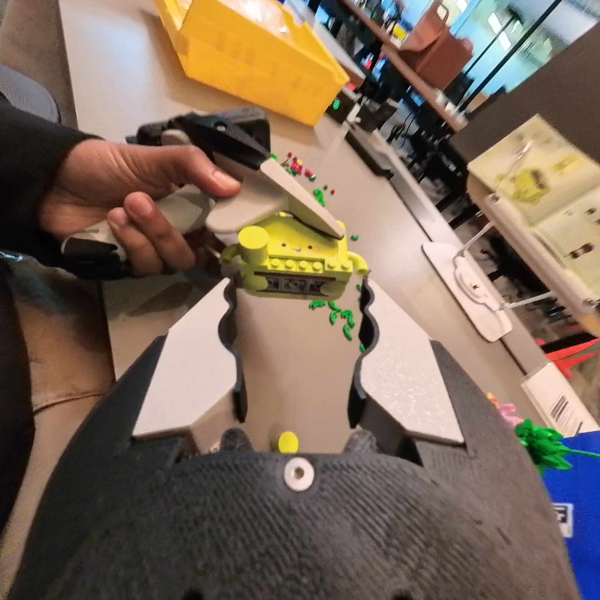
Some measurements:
Q1. What's the range from the camera to point (599, 372) (cm)?
A1. Approximately 300.8 cm.

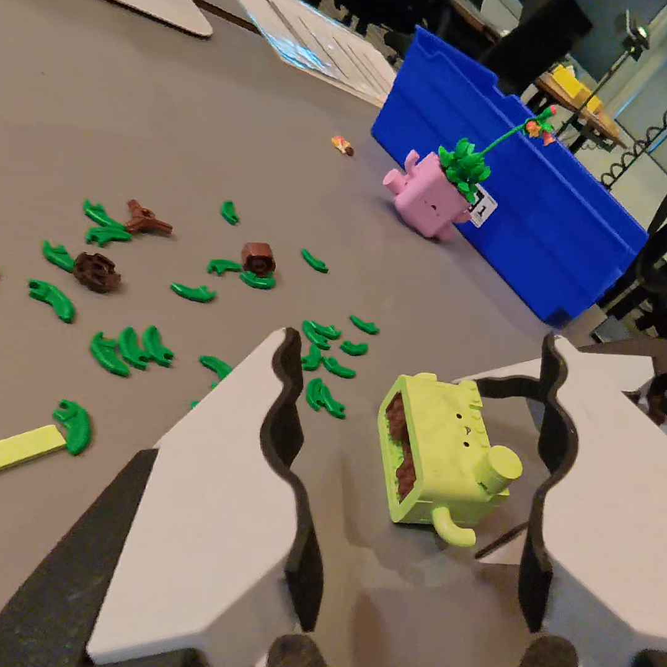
Q2. What's the range from the camera to the blue bin at (530, 201) (cm)?
A2. Approximately 44.0 cm.

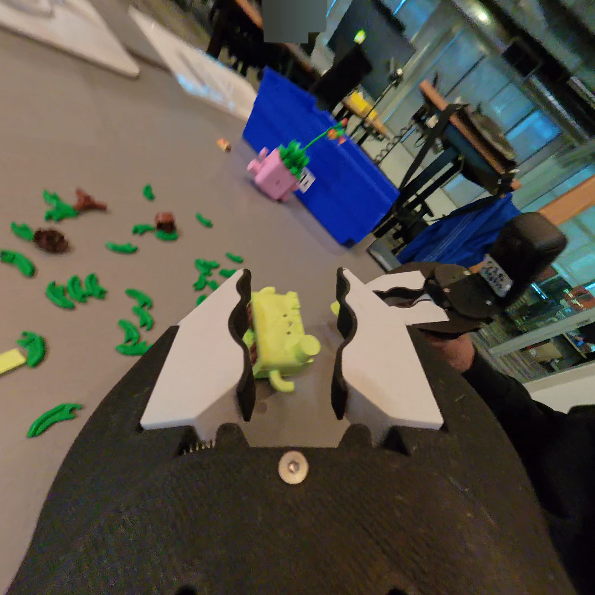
Q3. What's the range from the camera to the build at (280, 331) (cm)?
A3. Approximately 18.9 cm.

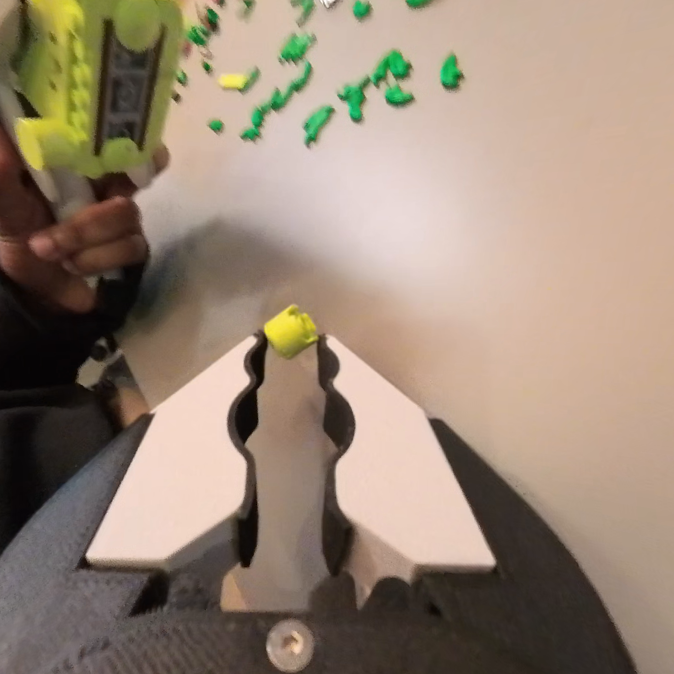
Q4. What's the range from the camera to point (259, 646) (cm)?
A4. Approximately 4.5 cm.

